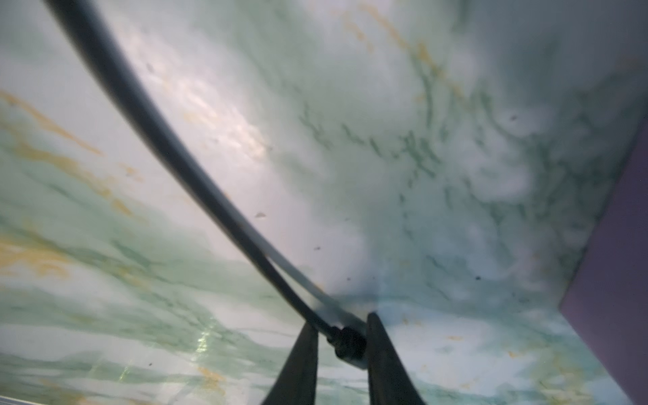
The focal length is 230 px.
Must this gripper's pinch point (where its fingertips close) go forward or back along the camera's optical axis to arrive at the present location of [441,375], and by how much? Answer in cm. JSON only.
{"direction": "forward", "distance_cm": 3.4}

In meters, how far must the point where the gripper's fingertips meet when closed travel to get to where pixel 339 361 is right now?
0.038

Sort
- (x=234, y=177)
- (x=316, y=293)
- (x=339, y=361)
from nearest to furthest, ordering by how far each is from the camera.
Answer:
1. (x=234, y=177)
2. (x=316, y=293)
3. (x=339, y=361)

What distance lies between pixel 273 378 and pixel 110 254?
0.108 meters

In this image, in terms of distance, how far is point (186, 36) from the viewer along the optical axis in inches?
1.66

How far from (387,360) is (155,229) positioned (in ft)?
0.261

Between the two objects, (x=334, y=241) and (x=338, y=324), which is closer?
(x=334, y=241)

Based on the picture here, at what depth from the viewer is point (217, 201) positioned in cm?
6.2

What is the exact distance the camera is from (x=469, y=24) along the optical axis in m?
0.041

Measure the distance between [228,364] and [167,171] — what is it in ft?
0.371

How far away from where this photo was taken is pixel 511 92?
47mm

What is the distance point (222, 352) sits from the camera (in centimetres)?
11.4

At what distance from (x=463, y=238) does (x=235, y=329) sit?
10.1cm

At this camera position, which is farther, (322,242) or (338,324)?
(338,324)

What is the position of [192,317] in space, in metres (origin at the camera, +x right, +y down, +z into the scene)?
(-0.062, 0.048, 0.097)

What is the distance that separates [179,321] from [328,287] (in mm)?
70

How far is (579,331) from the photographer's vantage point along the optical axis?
0.081 m

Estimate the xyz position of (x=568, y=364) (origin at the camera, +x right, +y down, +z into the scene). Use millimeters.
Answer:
(125, 84, 122)

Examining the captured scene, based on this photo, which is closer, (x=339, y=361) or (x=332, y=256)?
(x=332, y=256)

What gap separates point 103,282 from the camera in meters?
0.083

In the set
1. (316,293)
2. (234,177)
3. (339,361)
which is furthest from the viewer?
(339,361)

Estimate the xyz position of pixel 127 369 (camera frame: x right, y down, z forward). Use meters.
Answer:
(-0.117, 0.089, 0.126)

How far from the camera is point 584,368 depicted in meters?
0.125

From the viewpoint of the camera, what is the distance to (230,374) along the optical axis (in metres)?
0.130

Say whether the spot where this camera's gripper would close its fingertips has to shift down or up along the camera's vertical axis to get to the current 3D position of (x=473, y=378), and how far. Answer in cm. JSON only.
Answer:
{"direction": "down", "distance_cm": 4.7}

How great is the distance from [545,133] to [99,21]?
0.302 ft

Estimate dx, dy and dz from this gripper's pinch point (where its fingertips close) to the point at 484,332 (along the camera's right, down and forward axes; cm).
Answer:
(6.6, 0.6, 0.7)
